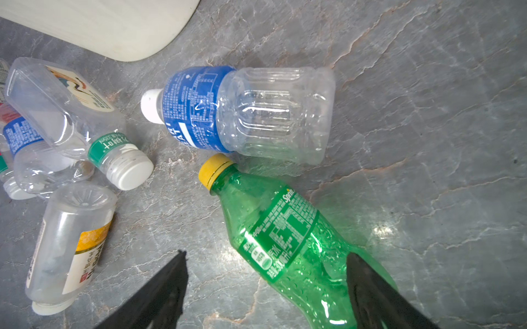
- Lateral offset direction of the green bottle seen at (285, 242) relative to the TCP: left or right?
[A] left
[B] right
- [B]
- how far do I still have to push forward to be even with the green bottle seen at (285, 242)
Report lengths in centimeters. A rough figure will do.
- 2cm
